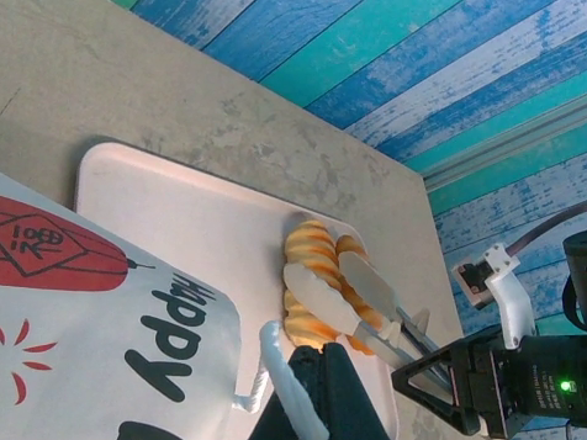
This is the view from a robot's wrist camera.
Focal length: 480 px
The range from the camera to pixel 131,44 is 18.6 in.
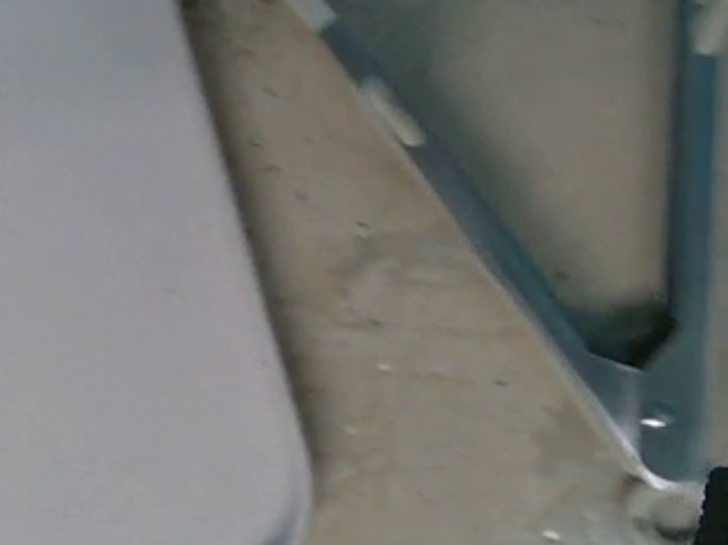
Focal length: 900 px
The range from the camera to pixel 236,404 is 9.7 in.
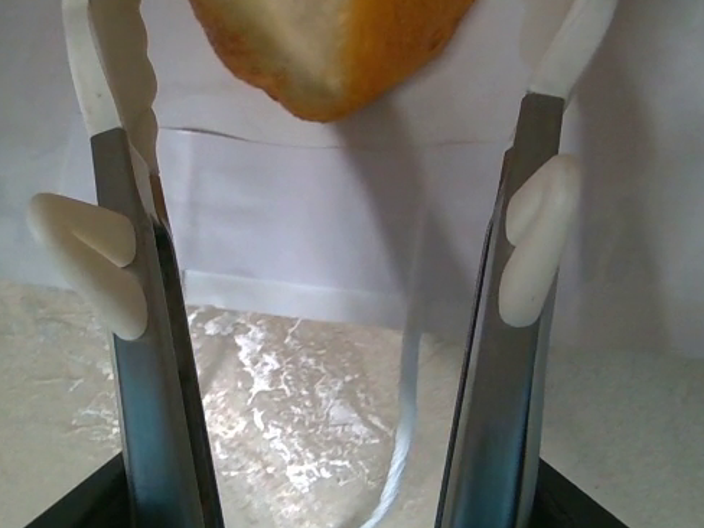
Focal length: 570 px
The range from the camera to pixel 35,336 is 7.7 in.
